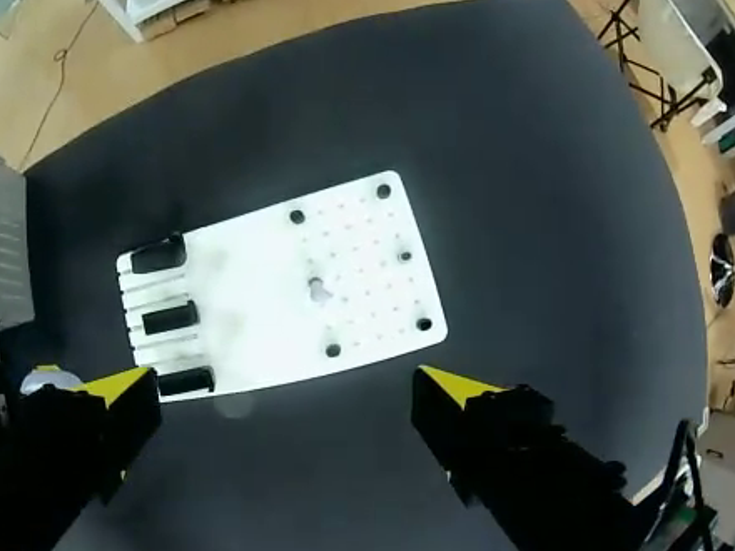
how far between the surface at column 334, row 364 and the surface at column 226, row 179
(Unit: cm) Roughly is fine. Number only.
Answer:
20
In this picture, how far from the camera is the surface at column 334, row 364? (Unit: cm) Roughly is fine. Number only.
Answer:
30
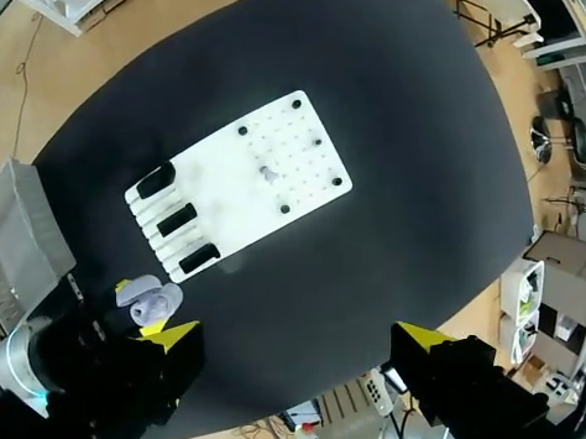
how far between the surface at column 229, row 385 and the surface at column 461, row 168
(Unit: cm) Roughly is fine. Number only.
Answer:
57
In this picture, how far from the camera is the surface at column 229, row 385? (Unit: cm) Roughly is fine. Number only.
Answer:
40
